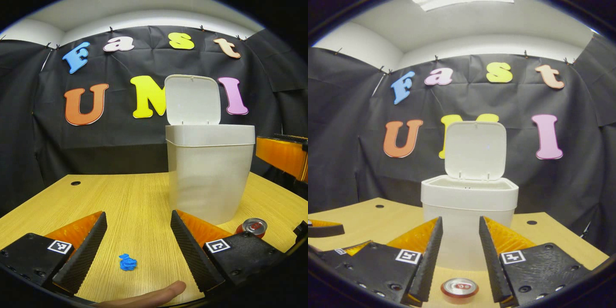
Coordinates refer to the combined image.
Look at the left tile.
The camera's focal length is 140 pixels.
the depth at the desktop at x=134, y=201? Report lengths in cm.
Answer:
43.1 centimeters
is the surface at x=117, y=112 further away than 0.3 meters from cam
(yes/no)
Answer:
Yes
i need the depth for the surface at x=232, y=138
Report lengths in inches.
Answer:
8.7 inches
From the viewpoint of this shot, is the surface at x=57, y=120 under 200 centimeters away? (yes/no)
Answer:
Yes
